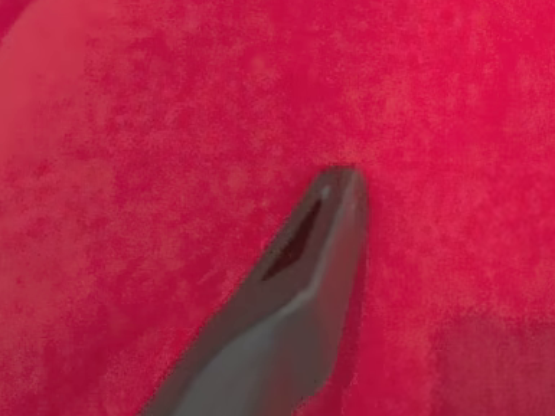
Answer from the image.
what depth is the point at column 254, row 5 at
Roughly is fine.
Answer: approx. 119 mm
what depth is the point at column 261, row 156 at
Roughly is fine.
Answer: approx. 117 mm
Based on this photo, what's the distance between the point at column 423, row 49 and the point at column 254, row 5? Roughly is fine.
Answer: approx. 29 mm
